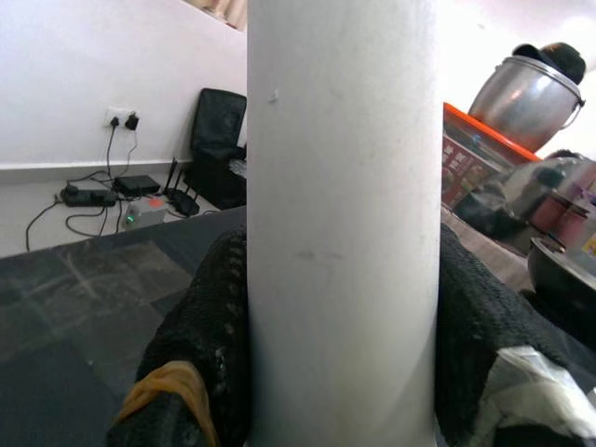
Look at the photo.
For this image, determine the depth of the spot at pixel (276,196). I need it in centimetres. 6.0
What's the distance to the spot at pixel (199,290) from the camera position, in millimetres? 66
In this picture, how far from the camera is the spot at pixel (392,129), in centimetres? 5.6
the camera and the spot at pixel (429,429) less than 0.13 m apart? Yep.
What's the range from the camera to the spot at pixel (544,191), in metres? 1.200
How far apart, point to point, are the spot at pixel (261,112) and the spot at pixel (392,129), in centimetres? 2.1
